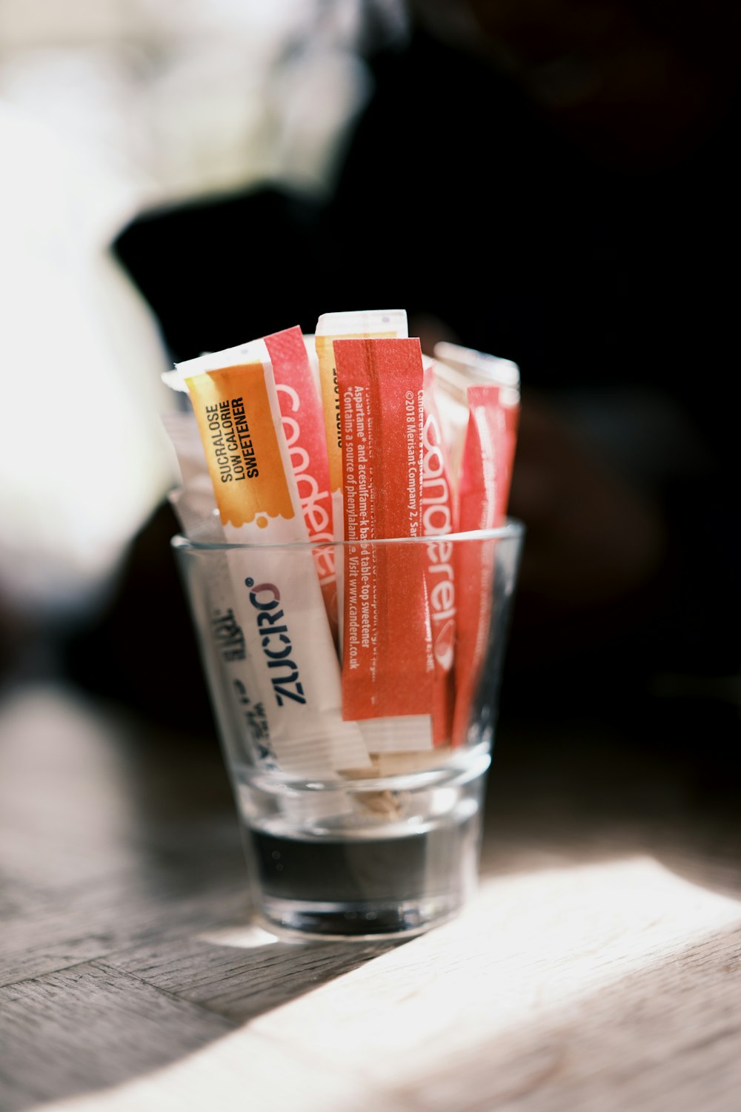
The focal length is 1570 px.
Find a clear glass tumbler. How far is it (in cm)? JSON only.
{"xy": [392, 764], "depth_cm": 32.0}
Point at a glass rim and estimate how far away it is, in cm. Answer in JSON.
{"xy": [436, 537], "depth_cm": 31.9}
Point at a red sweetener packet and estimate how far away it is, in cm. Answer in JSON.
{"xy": [378, 516], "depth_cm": 31.7}
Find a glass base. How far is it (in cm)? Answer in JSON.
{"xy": [368, 856], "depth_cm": 32.3}
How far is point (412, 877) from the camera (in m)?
0.33
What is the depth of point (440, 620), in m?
0.33
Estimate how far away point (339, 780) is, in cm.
32.0
